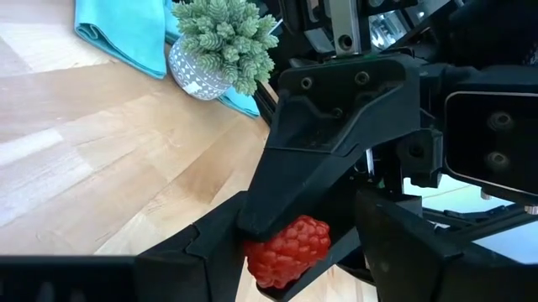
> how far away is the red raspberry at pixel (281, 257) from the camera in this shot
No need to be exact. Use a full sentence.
The red raspberry at pixel (281, 257) has a depth from the camera of 82 mm.
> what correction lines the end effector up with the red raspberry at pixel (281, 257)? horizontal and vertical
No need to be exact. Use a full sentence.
The horizontal and vertical correction to target the red raspberry at pixel (281, 257) is 7 mm to the left and 2 mm down.
